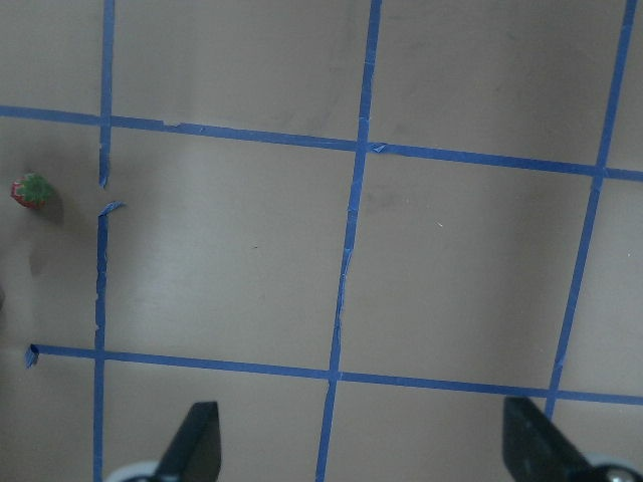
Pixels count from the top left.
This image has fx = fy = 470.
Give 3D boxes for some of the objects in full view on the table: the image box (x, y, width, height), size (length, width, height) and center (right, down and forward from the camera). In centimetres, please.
- red and green strawberry: [11, 173, 42, 36], [2.8, 2.5, 3.1], [-26.5, -4.7, 43.5] cm

